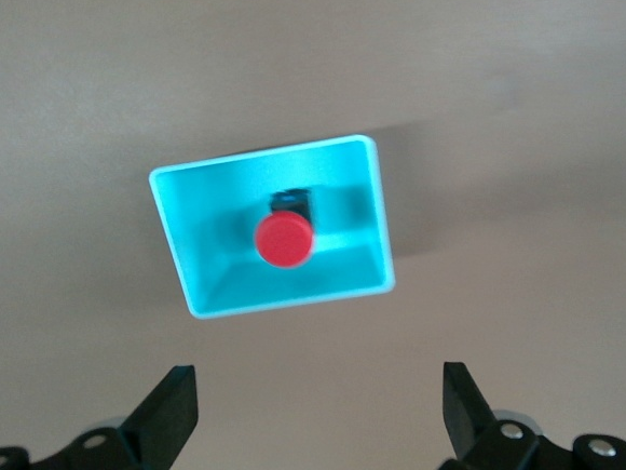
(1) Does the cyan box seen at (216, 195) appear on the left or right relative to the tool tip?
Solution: Hmm, left.
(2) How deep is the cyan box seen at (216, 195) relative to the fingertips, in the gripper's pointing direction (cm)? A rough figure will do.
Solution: The cyan box seen at (216, 195): 18 centimetres.
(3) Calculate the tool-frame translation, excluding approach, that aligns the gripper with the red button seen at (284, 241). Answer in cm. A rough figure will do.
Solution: The gripper should go 3 centimetres left and 4 centimetres up.
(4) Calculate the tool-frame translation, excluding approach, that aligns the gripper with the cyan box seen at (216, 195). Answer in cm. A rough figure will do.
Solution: To line the gripper up with the cyan box seen at (216, 195) in its own frame, it should move 10 centimetres left and 6 centimetres up.
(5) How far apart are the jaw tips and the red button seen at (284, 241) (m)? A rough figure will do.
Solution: roughly 0.12 metres
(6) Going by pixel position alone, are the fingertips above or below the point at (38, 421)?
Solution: The fingertips appear above the point at (38, 421) in the picture.
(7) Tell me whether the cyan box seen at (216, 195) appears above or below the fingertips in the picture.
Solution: In the picture, the cyan box seen at (216, 195) is above the fingertips.
